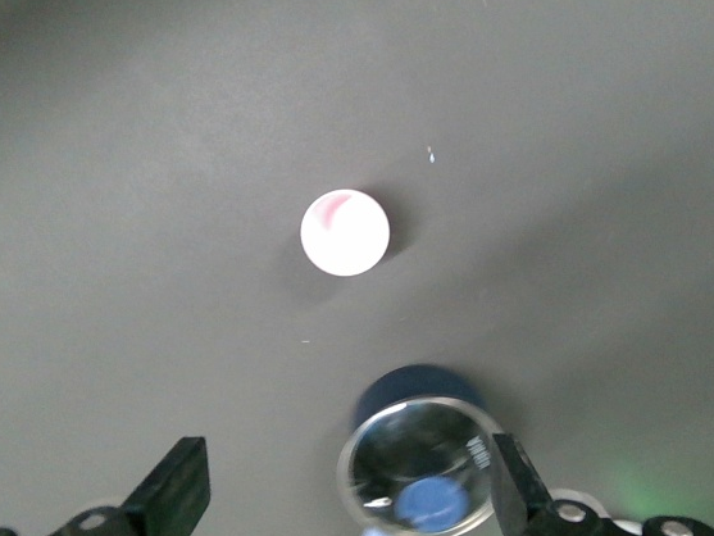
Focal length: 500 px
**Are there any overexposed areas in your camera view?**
Yes, the top of the pale round object is so bright that most of its detail is washed out.

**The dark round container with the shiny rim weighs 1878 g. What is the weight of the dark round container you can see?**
1878 g

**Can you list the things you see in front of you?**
I see a grey surface with a few tiny white specks, a white round object with a pinkish mark, a dark round container with a shiny rim and a blue circle showing in it, and my two black gripper jaws.

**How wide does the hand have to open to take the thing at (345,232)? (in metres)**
Best guess: 0.083 m.

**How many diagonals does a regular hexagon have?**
A regular hexagon has nine diagonals.

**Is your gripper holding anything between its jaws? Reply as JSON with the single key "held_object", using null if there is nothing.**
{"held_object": null}

